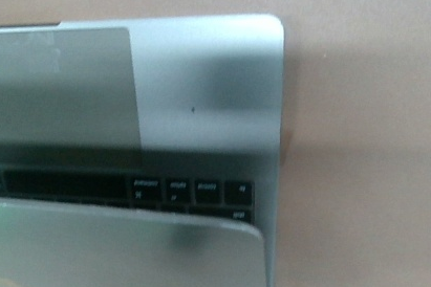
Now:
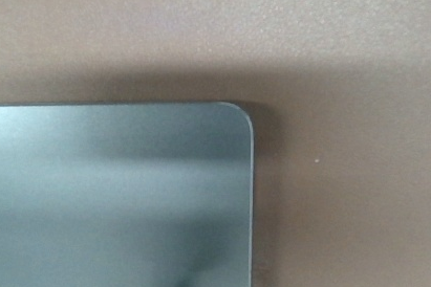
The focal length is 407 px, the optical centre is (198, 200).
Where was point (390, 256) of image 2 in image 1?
[371, 120]
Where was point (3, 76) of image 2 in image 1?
[120, 2]
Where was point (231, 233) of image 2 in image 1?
[266, 102]
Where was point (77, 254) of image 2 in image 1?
[165, 121]
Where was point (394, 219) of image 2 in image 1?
[374, 94]
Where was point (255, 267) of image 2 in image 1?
[281, 131]
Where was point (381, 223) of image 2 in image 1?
[365, 97]
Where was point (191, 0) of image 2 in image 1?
out of view
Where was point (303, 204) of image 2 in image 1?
[314, 85]
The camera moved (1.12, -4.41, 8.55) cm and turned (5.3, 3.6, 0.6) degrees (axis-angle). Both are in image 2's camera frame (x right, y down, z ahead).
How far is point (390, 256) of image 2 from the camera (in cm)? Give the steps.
In image 1: (371, 120)
Lens distortion: small
Corrected for the turn = (371, 120) rotated by (-5.3, -3.6, -0.6) degrees = (339, 158)
Shift in y = 158 − 256 = -98 px
Pixels from centre = 158 − 200 = -42 px
Depth = (focal length × move down − pixels from centre × move ahead) ÷ shift = (407 × (-4.41) − (-42) × 8.55) ÷ (-98) = (-1794.87 − (-359.1)) ÷ (-98) = -1435.77 ÷ (-98) = 14.7 cm
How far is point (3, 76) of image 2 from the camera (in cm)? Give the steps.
In image 1: (120, 2)
Lens distortion: small
Corrected for the turn = (120, 2) rotated by (-5.3, -3.6, -0.6) degrees = (95, 45)
Shift in x = 95 − 3 = 92 px
Pixels from centre = 95 − 198 = -103 px
Depth = (focal length × move right − pixels from centre × move ahead) ÷ shift = (407 × 1.12 − (-103) × 8.55) ÷ 92 = (455.84 − (-880.65)) ÷ 92 = 1336.49 ÷ 92 = 14.5 cm
